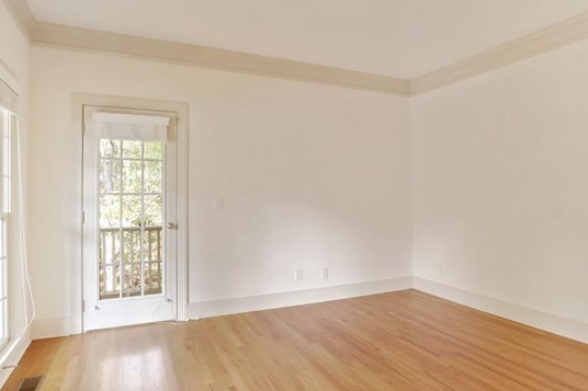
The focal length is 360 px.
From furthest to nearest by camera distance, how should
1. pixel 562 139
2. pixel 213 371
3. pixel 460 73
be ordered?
pixel 460 73
pixel 562 139
pixel 213 371

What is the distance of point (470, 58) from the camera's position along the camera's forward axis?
4203mm

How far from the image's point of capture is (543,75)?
11.6 ft

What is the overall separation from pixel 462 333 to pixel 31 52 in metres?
4.70

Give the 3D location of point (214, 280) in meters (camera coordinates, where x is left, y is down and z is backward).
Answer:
(0.86, 0.92, -3.89)

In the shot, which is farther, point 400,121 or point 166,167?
point 400,121

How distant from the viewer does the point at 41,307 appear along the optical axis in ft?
10.7

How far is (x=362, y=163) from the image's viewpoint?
15.7ft

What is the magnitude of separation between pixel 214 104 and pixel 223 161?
0.62 meters

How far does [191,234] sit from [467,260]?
125 inches

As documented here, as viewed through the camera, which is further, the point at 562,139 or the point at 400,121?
the point at 400,121

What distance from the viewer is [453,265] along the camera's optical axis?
4455mm

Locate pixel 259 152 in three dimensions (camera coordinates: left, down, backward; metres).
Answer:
(0.39, -0.48, -4.15)

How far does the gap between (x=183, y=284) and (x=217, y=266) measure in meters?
0.39

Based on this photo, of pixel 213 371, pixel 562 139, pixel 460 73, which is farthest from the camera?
pixel 460 73

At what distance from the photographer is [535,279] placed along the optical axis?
3.58m

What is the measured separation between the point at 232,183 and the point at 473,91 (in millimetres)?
2950

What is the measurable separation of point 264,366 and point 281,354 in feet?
0.80

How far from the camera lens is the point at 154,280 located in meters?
3.72

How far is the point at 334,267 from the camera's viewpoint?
4.55 metres

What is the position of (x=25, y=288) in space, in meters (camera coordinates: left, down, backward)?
(2.31, 0.80, -3.10)

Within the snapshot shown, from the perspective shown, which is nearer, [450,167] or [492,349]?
[492,349]

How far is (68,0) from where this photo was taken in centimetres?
293
